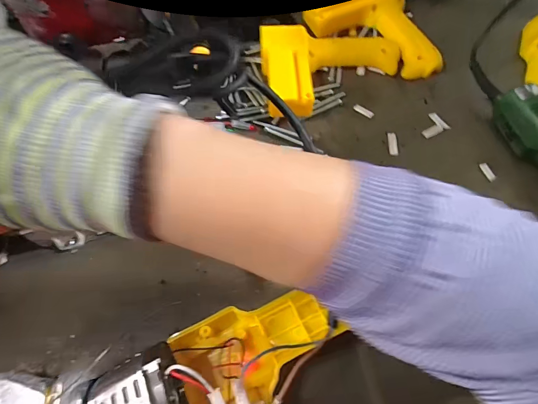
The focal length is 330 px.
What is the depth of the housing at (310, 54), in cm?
34.9
